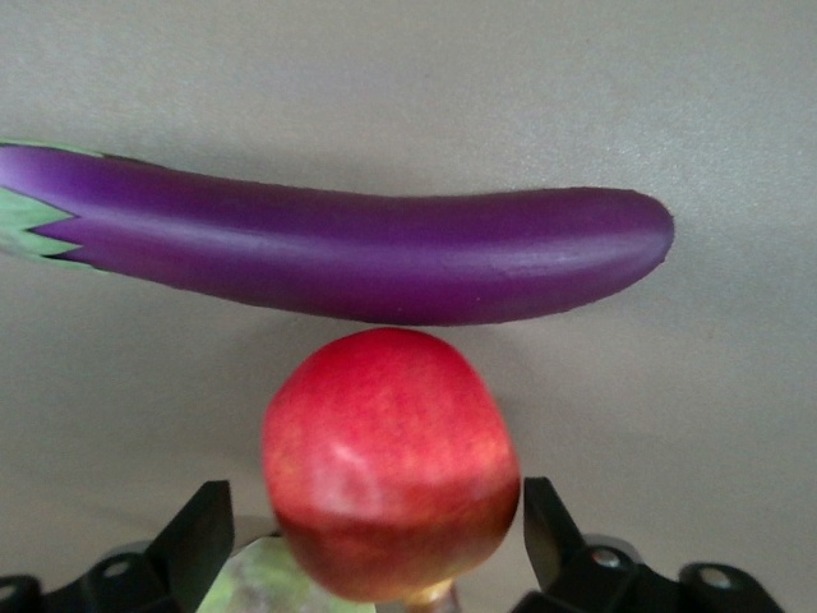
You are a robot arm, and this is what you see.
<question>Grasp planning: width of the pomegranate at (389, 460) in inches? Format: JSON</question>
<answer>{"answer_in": 2.7}</answer>
